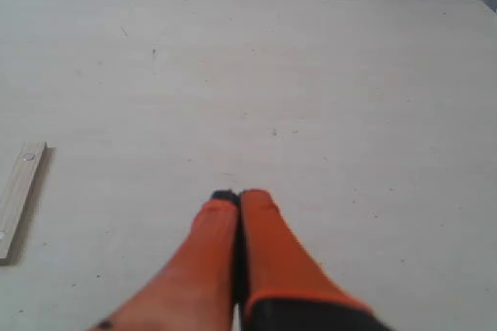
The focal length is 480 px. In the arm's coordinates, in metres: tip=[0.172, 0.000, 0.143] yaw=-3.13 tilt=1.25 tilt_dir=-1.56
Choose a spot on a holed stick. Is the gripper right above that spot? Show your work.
Holed stick: at (13, 203)
Going straight down, the gripper lands: below the picture
Gap right in the picture ≈ -0.157 m
Gap up in the picture ≈ 0.148 m
Picture right, in the arm's axes = (cos(yaw), sin(yaw)) = (cos(-3.13), sin(-3.13)) = (-1.000, -0.012)
Picture up, in the arm's axes = (-sin(yaw), cos(yaw)) = (0.012, -1.000)
Move = gap right · picture right + gap up · picture up = -0.157 · (-1.000, -0.012) + 0.148 · (0.012, -1.000) = (0.159, -0.146) m
New position = tip + move = (0.172, 0.000) + (0.159, -0.146) = (0.331, -0.146) m
Distance to move = √(0.159² + (-0.146)²) = 0.216 m
Lined up (within 0.02 m)? 0.216 ≥ 0.02, so no
